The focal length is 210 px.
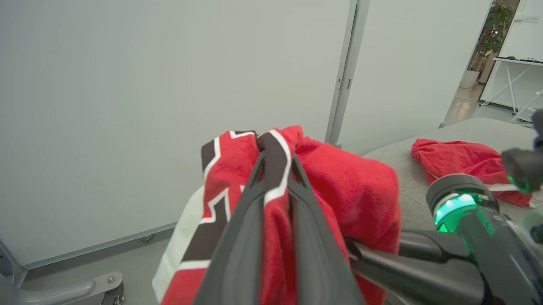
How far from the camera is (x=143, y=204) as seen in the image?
1.819ft

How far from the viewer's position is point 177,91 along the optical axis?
479 millimetres

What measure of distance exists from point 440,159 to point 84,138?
29.27 inches

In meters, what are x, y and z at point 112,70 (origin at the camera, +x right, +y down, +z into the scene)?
(-0.317, -0.151, 0.399)

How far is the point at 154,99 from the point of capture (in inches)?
18.18

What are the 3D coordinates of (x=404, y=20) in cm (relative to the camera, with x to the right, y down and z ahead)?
(49.1, -46.5, 74.7)

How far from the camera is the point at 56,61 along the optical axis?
0.35 metres

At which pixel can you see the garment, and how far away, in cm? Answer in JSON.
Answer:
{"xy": [356, 191], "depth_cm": 9.6}

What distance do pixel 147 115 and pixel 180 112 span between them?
73mm

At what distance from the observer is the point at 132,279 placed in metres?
0.54

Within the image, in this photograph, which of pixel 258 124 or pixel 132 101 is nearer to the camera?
pixel 132 101

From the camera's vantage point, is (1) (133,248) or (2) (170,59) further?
(1) (133,248)

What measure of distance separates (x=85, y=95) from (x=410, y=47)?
3.538 feet

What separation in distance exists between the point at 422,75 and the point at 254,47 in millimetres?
871

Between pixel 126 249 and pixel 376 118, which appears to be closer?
pixel 126 249

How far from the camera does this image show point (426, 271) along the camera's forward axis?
0.315ft

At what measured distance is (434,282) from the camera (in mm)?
93

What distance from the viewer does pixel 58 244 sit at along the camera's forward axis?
484 mm
